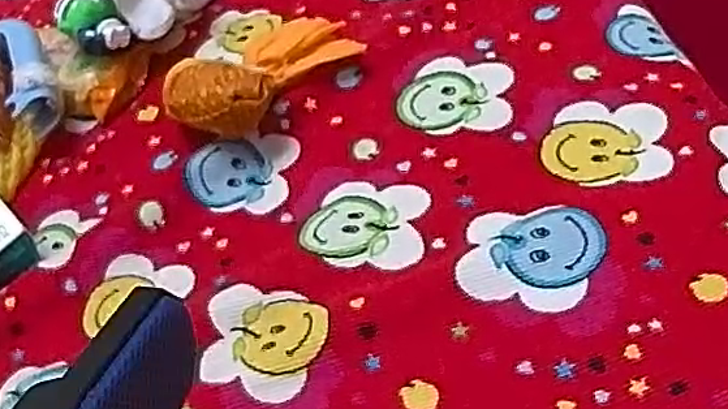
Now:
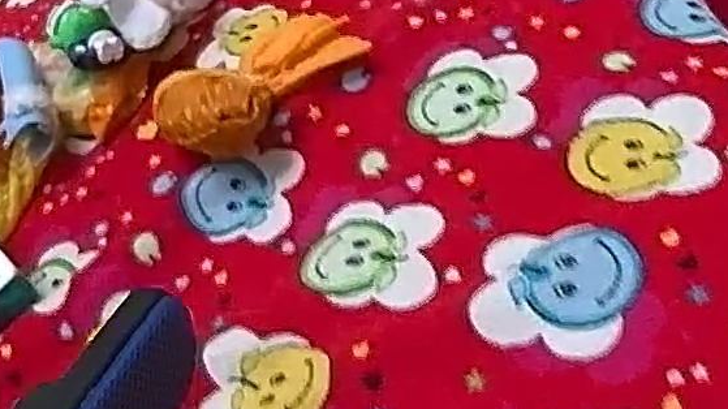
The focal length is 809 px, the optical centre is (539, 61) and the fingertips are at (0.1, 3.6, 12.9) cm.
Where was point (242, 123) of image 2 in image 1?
[252, 105]
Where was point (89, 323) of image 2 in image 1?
[93, 282]
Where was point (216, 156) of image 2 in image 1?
[223, 135]
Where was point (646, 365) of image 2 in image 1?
[610, 319]
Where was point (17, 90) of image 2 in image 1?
[27, 67]
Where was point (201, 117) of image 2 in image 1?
[216, 97]
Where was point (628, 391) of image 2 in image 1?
[594, 340]
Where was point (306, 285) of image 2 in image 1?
[305, 249]
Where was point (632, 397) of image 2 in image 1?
[598, 346]
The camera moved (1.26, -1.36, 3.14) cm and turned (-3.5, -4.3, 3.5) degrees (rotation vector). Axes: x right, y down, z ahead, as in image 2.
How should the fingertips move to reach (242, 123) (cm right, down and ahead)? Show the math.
Same point in image 1: (252, 105)
Lens distortion: noticeable, but triangulation still works here
Corrected for the turn = (252, 105) rotated by (3.5, 4.3, -3.5) degrees = (321, 70)
Parallax in x = 321 - 242 = 79 px
Pixels from centre = 321 - 539 = -218 px
Depth = (focal length * move right - pixels from centre * move ahead) / parallax = (809 * 1.26 - (-218) * 3.14) / 79 = (1019.34 - (-684.52)) / 79 = 1703.86 / 79 = 21.6 cm
Right of the camera ≈ -8.3 cm
Down from the camera ≈ 1.8 cm
Offset = (right, down, depth) - fingertips = (-8.3, 1.8, 21.6) - (0.1, 3.6, 12.9) = (-8.4, -1.8, 8.7) cm
Between the fingers? no
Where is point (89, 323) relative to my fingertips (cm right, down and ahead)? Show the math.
Same point in image 1: (93, 282)
Lens distortion: too large to triangulate
Depth by eye ≈ 19.8 cm
Right of the camera ≈ -13.0 cm
Down from the camera ≈ 7.6 cm
Offset = (right, down, depth) - fingertips = (-13.0, 7.6, 19.8) - (0.1, 3.6, 12.9) = (-13.1, 4.0, 6.9) cm
Between the fingers? no
